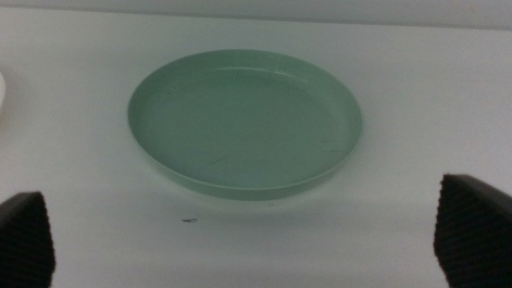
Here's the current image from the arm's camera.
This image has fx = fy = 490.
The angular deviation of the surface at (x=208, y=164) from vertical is 87°.
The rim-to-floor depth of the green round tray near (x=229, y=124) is 1.5 centimetres.
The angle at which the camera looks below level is 39°.
